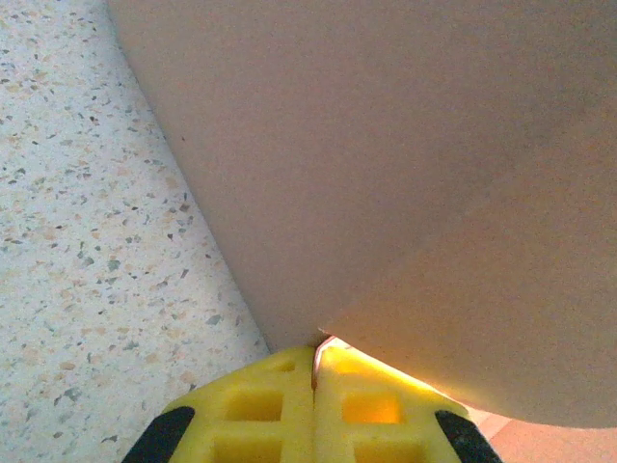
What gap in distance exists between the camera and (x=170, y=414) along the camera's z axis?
0.203ft

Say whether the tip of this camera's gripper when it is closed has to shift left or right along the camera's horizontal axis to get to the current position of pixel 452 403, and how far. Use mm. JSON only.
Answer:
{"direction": "right", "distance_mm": 24}

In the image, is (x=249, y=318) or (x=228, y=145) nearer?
(x=228, y=145)

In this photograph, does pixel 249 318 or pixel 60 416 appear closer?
pixel 60 416

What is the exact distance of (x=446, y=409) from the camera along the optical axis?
63mm

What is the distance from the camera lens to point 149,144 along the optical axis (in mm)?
138

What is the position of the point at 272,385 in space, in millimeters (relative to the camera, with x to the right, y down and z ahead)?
(-7, 29, 71)

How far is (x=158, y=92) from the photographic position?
128 millimetres

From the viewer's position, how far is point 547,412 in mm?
58

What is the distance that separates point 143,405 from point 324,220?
0.073m

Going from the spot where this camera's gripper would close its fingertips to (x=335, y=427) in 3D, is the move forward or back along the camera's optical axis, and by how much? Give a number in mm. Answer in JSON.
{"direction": "back", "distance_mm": 35}

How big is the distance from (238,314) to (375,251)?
0.067m

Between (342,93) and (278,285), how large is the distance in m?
0.051

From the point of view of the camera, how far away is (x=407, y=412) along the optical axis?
0.063 m

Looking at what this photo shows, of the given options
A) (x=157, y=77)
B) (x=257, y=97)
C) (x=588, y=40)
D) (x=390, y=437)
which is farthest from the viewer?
(x=157, y=77)

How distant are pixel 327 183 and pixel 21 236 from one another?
10.0cm

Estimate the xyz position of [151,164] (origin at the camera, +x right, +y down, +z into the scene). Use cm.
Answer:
(-5.6, -2.4, 13.4)

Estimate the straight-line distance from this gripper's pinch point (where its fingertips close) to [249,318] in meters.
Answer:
0.032

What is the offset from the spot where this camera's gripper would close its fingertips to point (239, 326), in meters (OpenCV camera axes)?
(-0.022, -0.005, 0.022)

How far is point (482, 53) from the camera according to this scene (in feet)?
0.140

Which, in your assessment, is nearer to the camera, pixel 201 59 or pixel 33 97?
pixel 201 59

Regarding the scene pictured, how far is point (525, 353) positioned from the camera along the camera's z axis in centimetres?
5.3

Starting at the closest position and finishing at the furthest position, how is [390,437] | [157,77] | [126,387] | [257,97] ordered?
[390,437] < [257,97] < [126,387] < [157,77]

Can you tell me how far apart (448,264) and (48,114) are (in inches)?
5.78

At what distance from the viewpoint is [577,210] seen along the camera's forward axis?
0.041m

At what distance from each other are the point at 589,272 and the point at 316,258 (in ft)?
0.148

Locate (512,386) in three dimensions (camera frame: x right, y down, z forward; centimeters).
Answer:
(3.2, 2.4, 5.8)
